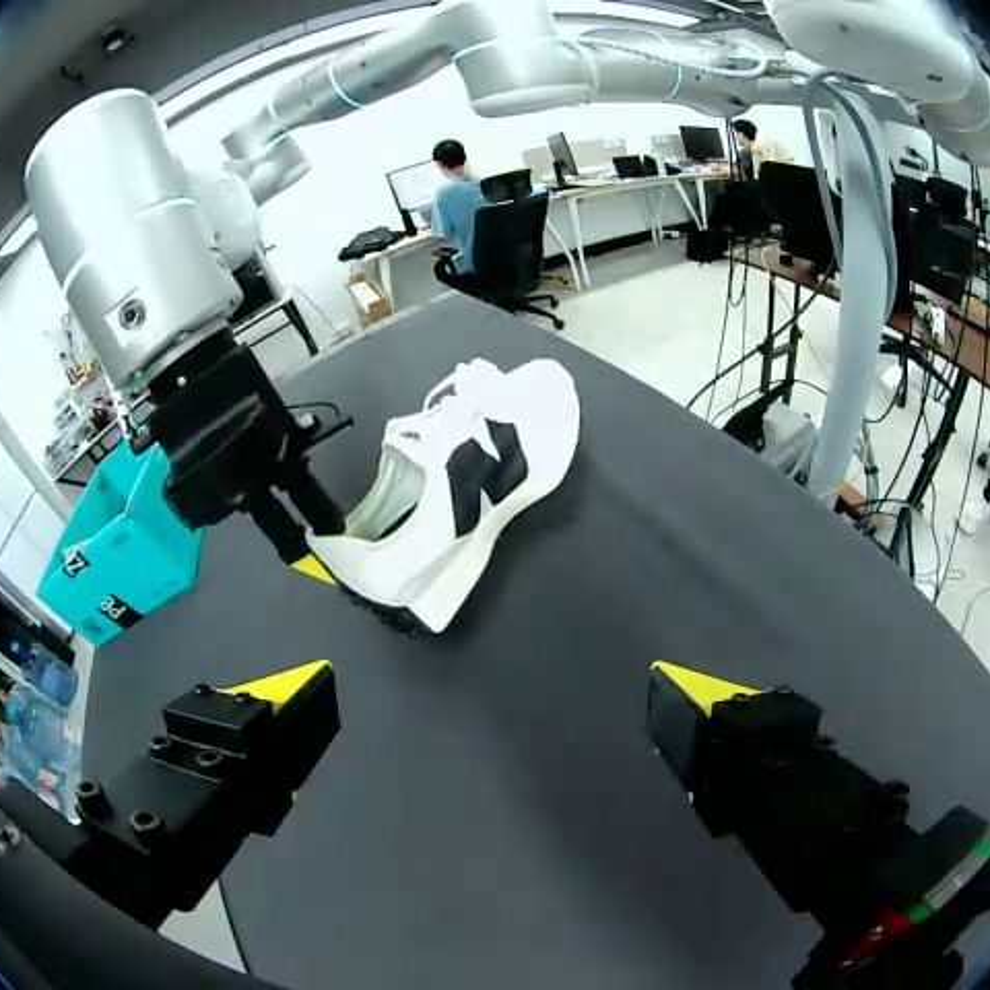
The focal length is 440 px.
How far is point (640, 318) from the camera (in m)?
2.361
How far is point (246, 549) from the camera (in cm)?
54.0
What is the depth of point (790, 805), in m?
0.043
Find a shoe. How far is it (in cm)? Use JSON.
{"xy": [485, 452], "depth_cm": 33.7}
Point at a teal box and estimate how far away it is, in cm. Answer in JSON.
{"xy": [122, 557], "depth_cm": 43.9}
